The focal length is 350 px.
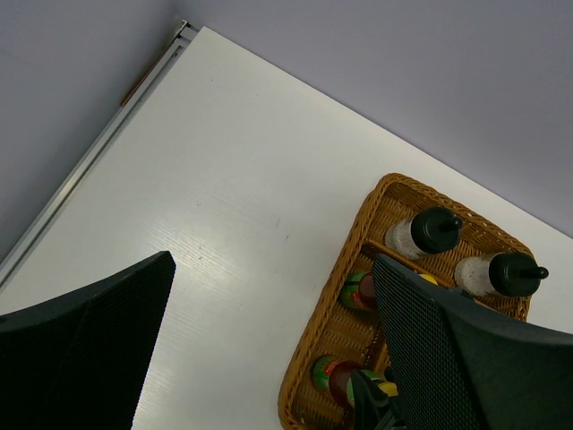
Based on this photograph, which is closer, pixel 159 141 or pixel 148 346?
pixel 148 346

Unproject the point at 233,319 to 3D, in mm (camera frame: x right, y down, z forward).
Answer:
(-73, 144, 494)

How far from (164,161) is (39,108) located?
0.545 ft

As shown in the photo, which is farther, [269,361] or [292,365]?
[269,361]

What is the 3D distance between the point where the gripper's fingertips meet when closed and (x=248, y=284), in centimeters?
37.3

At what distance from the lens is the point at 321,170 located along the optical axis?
0.580 m

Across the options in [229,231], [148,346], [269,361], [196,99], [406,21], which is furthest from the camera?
[196,99]

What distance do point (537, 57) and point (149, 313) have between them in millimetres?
496

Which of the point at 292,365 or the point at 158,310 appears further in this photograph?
the point at 292,365

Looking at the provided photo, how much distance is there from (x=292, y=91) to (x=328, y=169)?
0.152 m

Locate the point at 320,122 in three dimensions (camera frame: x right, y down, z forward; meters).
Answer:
(0.060, -0.163, 0.602)

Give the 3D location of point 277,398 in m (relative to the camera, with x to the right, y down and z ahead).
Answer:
(-0.011, 0.249, 0.479)

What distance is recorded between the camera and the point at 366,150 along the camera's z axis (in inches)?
23.88

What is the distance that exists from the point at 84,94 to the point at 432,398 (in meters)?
0.545

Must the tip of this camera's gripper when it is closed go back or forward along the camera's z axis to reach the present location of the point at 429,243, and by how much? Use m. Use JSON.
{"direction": "forward", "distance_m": 0.311}

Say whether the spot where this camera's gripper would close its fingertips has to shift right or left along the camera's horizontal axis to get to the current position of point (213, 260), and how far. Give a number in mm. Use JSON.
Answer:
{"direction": "left", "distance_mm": 98}

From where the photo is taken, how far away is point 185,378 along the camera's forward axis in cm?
46.3

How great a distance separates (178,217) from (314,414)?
1.104ft

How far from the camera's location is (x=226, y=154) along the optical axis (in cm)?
55.4

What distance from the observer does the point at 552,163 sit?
52.7cm

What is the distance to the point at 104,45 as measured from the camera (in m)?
0.465

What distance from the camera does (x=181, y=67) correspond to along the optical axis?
576mm

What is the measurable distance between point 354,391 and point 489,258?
0.302 m

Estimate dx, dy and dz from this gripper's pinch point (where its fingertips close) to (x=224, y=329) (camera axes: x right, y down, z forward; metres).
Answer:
(-0.079, 0.139, 0.339)

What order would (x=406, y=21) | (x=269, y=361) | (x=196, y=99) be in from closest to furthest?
(x=406, y=21)
(x=269, y=361)
(x=196, y=99)

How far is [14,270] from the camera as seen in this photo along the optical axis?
0.464 meters

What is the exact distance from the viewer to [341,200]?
574 millimetres
